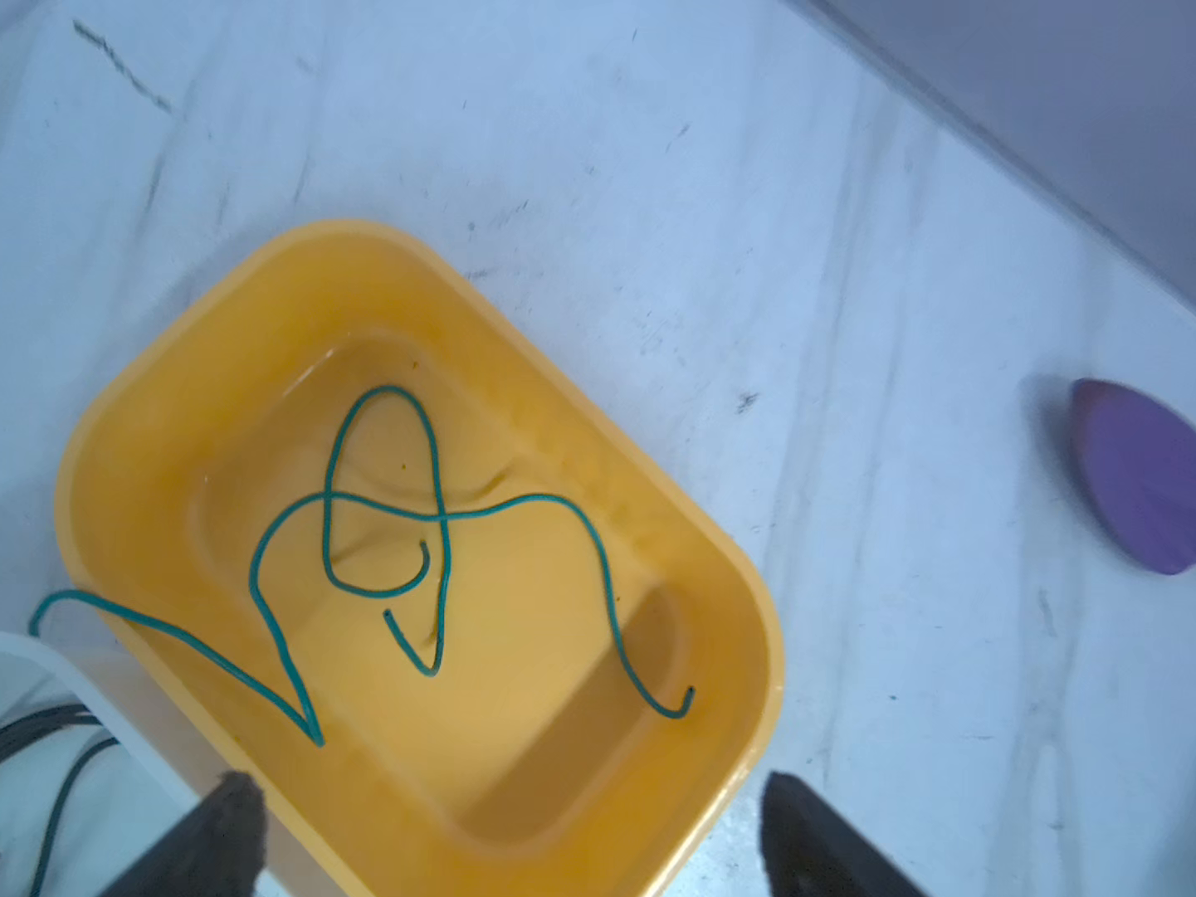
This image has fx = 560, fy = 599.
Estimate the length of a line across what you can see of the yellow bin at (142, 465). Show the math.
Real size ≈ 24.2 cm
Edge pixels: (173, 325), (678, 867)
Size in pixels = sqrt((678 - 173)^2 + (867 - 325)^2) = 741 px
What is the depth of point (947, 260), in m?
0.29
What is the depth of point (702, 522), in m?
0.20
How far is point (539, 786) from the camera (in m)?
0.24
